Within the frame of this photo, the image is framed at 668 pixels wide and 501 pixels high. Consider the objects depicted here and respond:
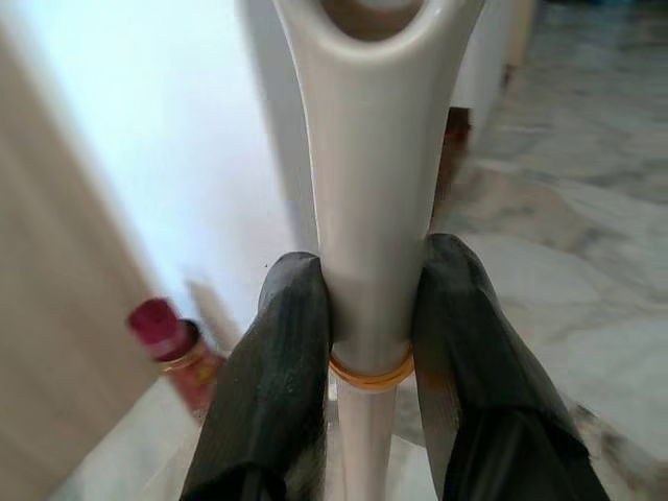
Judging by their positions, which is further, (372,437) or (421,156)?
(372,437)

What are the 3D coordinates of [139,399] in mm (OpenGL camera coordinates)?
(-447, -337, -952)

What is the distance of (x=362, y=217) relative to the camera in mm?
71

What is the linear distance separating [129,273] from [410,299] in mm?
876

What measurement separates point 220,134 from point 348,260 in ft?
1.60

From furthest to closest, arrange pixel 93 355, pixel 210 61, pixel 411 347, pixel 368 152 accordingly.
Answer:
pixel 93 355 → pixel 210 61 → pixel 411 347 → pixel 368 152

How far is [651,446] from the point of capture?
2.522 ft

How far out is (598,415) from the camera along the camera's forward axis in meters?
0.81

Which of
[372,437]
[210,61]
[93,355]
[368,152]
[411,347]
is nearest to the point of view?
[368,152]

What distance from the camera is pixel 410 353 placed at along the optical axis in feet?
0.33

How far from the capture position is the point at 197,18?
1.409 feet

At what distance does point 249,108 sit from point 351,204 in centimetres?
44.1

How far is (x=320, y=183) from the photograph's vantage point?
74mm

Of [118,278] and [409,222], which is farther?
[118,278]

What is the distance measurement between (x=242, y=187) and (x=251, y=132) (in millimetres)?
92

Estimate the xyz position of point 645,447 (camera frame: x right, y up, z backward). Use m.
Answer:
(0.555, -0.358, -0.769)

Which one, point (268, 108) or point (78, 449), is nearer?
point (268, 108)

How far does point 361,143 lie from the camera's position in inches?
2.45

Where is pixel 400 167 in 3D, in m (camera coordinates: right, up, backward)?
(0.009, 0.013, -0.065)

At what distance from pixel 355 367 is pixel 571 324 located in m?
1.04

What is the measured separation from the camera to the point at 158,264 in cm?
82.5

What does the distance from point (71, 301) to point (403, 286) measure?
0.86 metres

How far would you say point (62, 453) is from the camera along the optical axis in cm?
82.0
